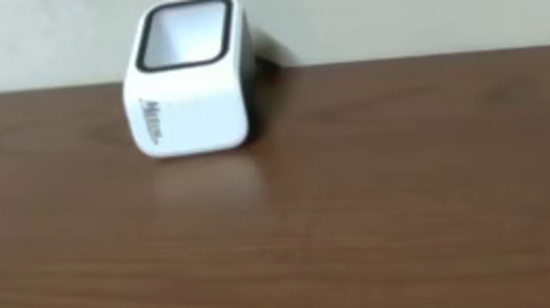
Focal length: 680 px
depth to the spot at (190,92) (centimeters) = 48
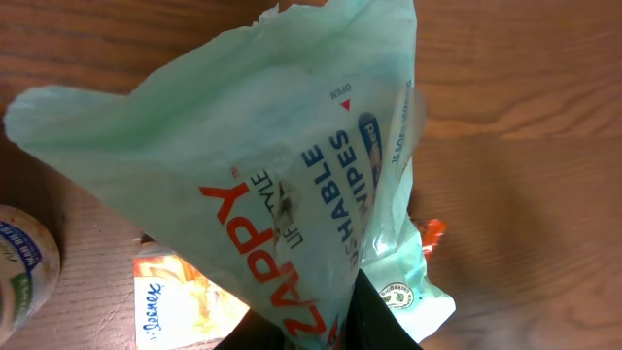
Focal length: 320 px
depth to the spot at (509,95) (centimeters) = 29
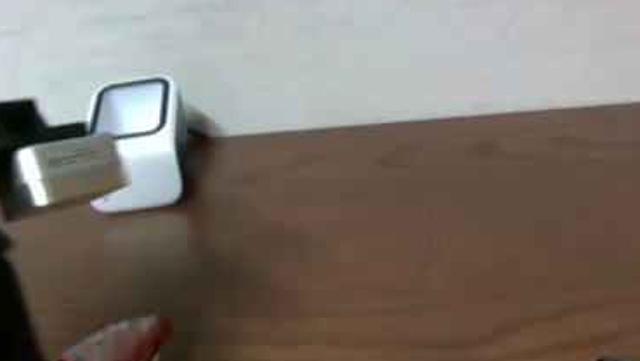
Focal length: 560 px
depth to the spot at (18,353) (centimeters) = 19
